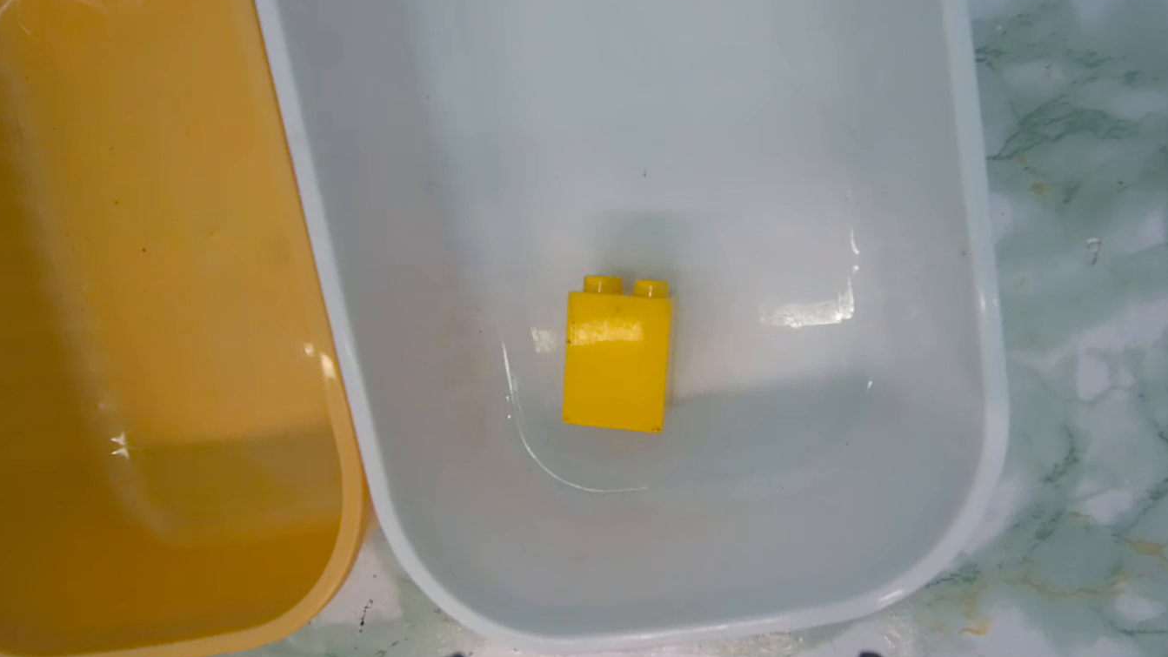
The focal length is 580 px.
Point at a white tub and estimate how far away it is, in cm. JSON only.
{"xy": [677, 74], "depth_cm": 19.3}
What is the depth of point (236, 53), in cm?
20.7
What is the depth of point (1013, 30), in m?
0.18
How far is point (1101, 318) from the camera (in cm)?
19.2
